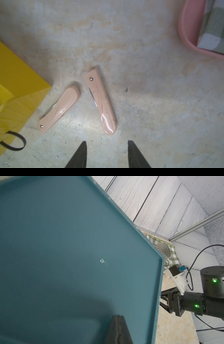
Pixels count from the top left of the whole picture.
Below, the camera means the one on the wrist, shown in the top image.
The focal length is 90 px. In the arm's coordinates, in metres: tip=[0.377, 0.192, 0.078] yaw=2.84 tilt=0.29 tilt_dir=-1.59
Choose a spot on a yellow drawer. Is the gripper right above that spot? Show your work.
Yellow drawer: at (12, 76)
Spot straight below the gripper: (111, 116)
Offset right in the picture: about -0.118 m
Offset up in the picture: about 0.061 m
Picture right, in the arm's axes = (cos(yaw), sin(yaw)) = (cos(2.84), sin(2.84)) = (-0.955, 0.297)
Picture up, in the arm's axes = (-sin(yaw), cos(yaw)) = (-0.297, -0.955)
Move = offset right * picture right + offset up * picture up = -0.118 * (-0.955, 0.297) + 0.061 * (-0.297, -0.955) = (0.095, -0.093) m
Goal = tip + move = (0.377, 0.192) + (0.095, -0.093) = (0.472, 0.099) m
Length of the move = sqrt(0.095^2 + (-0.093)^2) = 0.133 m
Lined up (within 0.02 m)? 0.133 >= 0.02, so no
